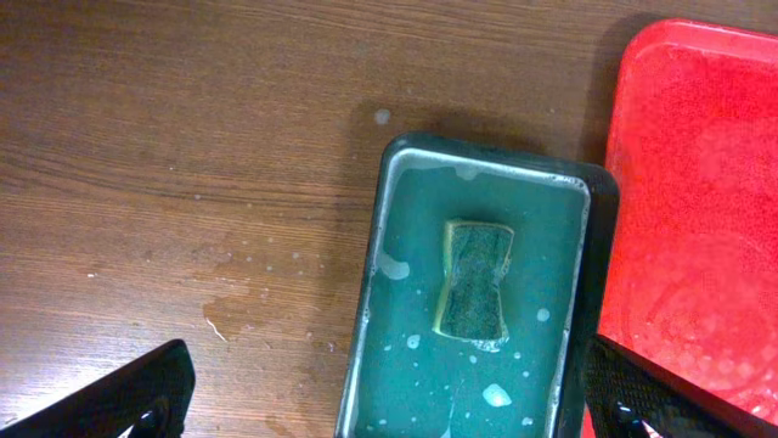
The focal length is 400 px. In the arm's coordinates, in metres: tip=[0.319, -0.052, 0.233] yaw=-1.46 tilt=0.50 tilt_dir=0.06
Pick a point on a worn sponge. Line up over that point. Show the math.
Worn sponge: at (473, 280)
Going straight down, the gripper lands at: (380, 273)
Gap right in the picture ≈ 0.076 m
Gap up in the picture ≈ -0.003 m
Picture right, in the arm's axes = (cos(yaw), sin(yaw)) = (cos(-1.46), sin(-1.46)) = (0.111, -0.994)
Picture up, in the arm's axes = (-sin(yaw), cos(yaw)) = (0.994, 0.111)
Move = gap right × picture right + gap up × picture up = 0.076 × (0.111, -0.994) + (-0.003) × (0.994, 0.111) = (0.005, -0.076) m
Target = tip + move = (0.319, -0.052) + (0.005, -0.076) = (0.324, -0.128) m
Length of the move = √(0.005² + (-0.076)²) = 0.076 m
Lined up already (within 0.02 m)? 0.076 ≥ 0.02, so no
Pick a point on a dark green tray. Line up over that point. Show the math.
Dark green tray: at (584, 303)
Going straight down, the gripper lands at: (380, 273)
Gap right in the picture ≈ 0.170 m
Gap up in the picture ≈ -0.022 m
Picture right, in the arm's axes = (cos(yaw), sin(yaw)) = (cos(-1.46), sin(-1.46)) = (0.111, -0.994)
Picture up, in the arm's axes = (-sin(yaw), cos(yaw)) = (0.994, 0.111)
Move = gap right × picture right + gap up × picture up = 0.170 × (0.111, -0.994) + (-0.022) × (0.994, 0.111) = (-0.003, -0.171) m
Target = tip + move = (0.319, -0.052) + (-0.003, -0.171) = (0.316, -0.223) m
Length of the move = √((-0.003)² + (-0.171)²) = 0.171 m
Lined up already (within 0.02 m)? 0.171 ≥ 0.02, so no
